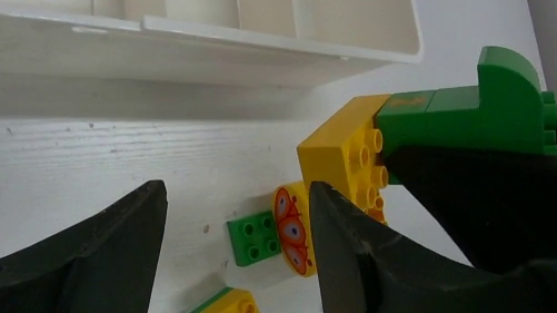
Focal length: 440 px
[request] Which side of the small green square plastic brick at (254, 234), left or right in the image, would need padding to protect it from a sideways knock against the yellow-orange lego at (340, 156)?
1) right
2) left
[reply] 1)
[request] For which would a laser rangefinder at the camera measure a shorter light flight time: the yellow-orange lego at (340, 156) or the small green square plastic brick at (254, 234)?
1) the small green square plastic brick
2) the yellow-orange lego
[reply] 2)
[request] If y increases upward from the bottom of the image, is the y of the yellow-orange lego at (340, 156) minus the y of the small green square plastic brick at (254, 234) positive or negative?
1) negative
2) positive
[reply] 2)
[request] Would sliding the yellow-orange lego at (340, 156) a little rightward in the image bring it nearer to the small green square plastic brick at (254, 234)?
1) yes
2) no
[reply] 2)
